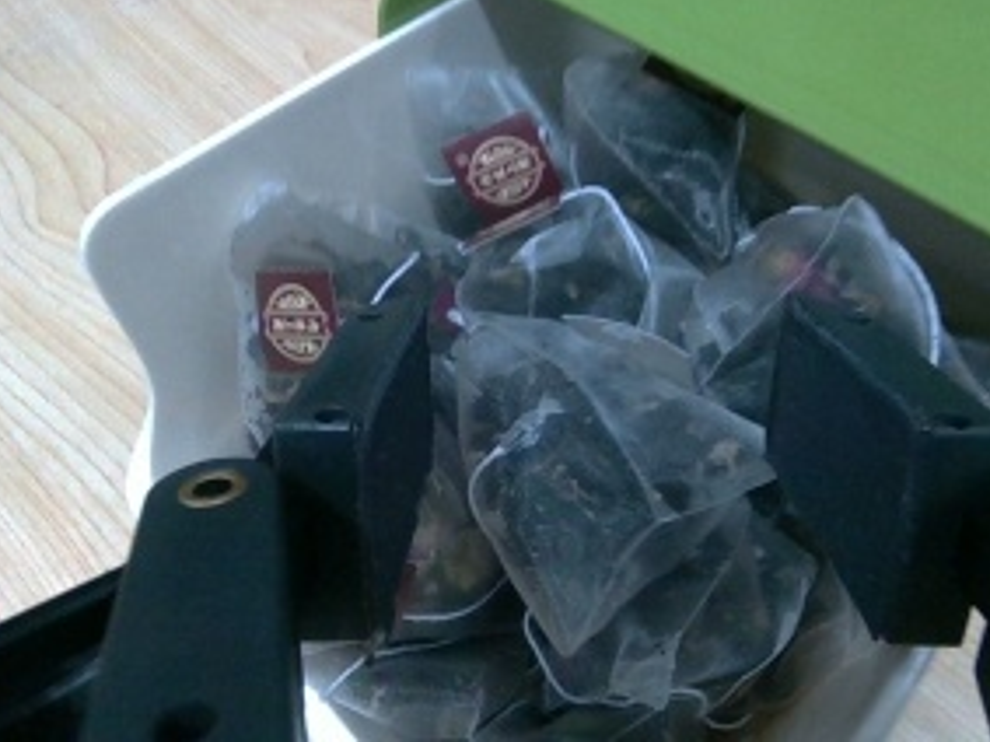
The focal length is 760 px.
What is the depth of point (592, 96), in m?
0.132
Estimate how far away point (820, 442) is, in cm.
8.4
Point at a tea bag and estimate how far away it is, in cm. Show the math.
Location: (655, 138)
Edge pixels: (563, 99), (736, 198)
Apparent span = √((736 - 563)² + (198 - 99)²) = 199 px
True span ≈ 3.6 cm
Distance from the camera = focal length × true span / apparent span = 760 × 3.6 / 199 = 13.7 cm
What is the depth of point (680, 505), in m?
0.101
